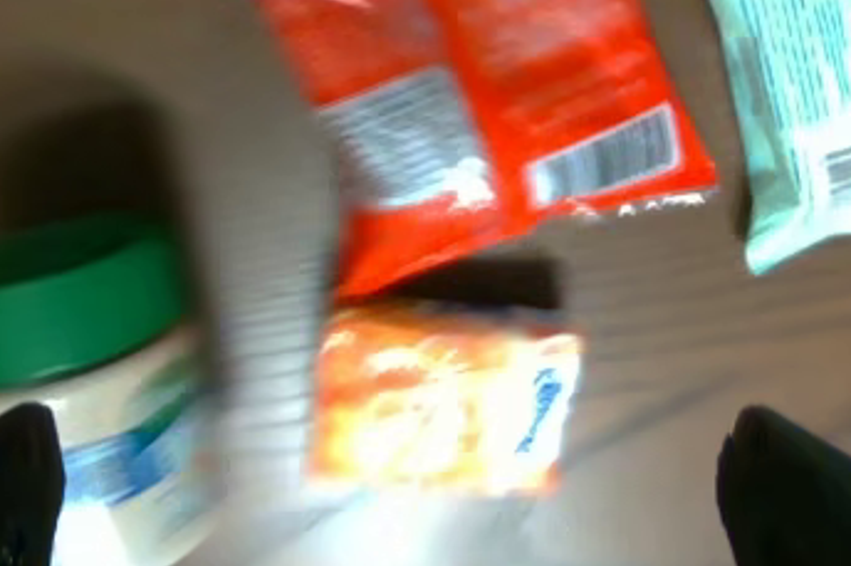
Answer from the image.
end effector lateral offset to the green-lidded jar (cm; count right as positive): -7.2
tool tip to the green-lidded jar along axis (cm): 7.4
